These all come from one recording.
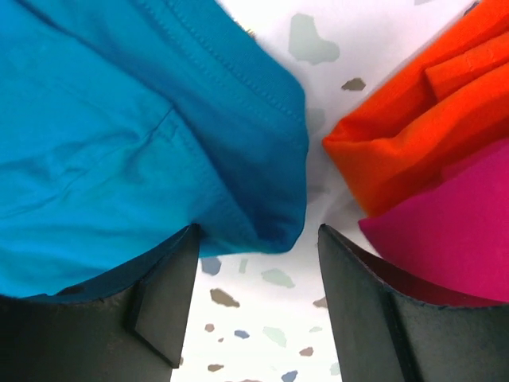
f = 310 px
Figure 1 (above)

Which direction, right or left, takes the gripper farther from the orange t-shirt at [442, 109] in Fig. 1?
left
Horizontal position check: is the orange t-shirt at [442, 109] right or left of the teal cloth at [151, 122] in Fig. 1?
right
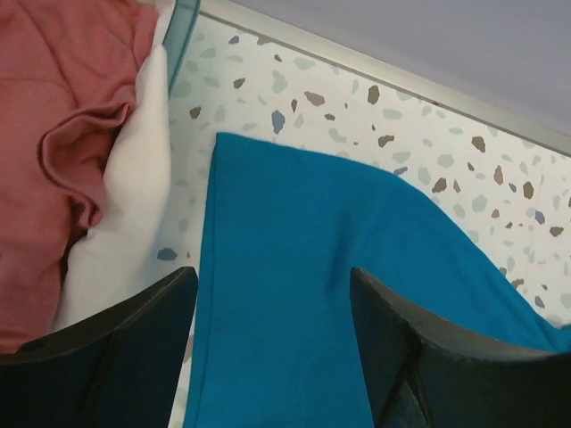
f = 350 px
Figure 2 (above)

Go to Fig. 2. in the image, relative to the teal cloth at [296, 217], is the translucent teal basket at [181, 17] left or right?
left
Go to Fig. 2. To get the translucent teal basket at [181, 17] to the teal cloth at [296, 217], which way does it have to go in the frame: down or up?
down
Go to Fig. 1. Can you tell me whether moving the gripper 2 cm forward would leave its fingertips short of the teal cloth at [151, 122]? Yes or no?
Yes
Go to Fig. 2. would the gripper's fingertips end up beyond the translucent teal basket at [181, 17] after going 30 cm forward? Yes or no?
Yes
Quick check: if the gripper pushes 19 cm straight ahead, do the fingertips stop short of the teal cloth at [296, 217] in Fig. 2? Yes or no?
No
